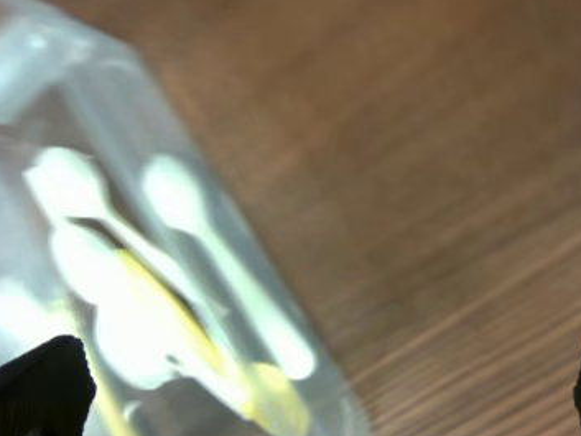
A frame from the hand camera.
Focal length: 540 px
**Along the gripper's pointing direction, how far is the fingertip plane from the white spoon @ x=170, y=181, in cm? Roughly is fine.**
22

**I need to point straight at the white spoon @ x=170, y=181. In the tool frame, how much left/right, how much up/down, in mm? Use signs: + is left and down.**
+100, +71

